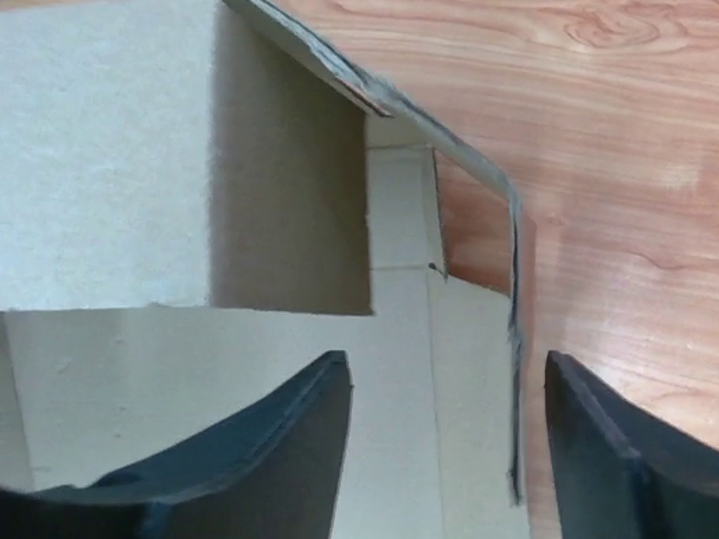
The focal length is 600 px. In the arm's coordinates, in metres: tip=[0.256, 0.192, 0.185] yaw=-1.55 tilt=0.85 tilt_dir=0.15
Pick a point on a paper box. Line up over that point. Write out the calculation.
Paper box: at (125, 147)
Spot straight below the gripper: (485, 318)
Gap right in the picture ≈ -0.046 m
Gap up in the picture ≈ 0.047 m
Picture right, in the arm's axes = (cos(yaw), sin(yaw)) = (cos(-1.55), sin(-1.55)) = (0.021, -1.000)
Picture up, in the arm's axes = (-sin(yaw), cos(yaw)) = (1.000, 0.021)
Move = gap right × picture right + gap up × picture up = -0.046 × (0.021, -1.000) + 0.047 × (1.000, 0.021) = (0.046, 0.047) m
New position = tip + move = (0.256, 0.192) + (0.046, 0.047) = (0.302, 0.239) m
Length of the move = √(0.046² + 0.047²) = 0.066 m
Lined up to begin with (within 0.02 m)? 0.066 ≥ 0.02, so no
